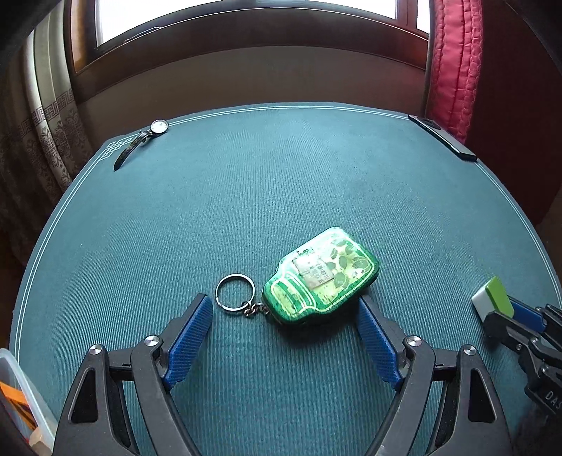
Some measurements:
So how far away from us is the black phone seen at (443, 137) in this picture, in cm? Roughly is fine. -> 29
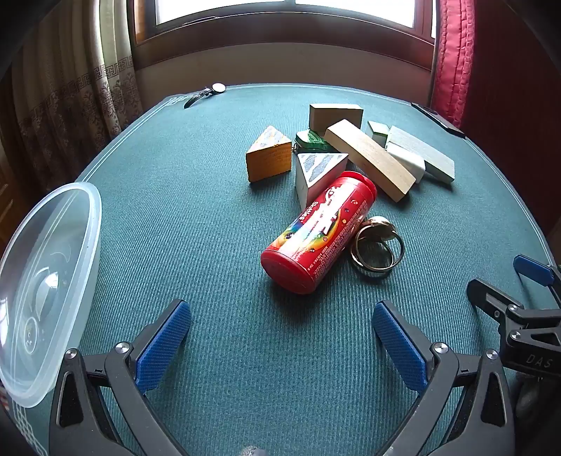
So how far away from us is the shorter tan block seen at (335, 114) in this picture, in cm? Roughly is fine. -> 19
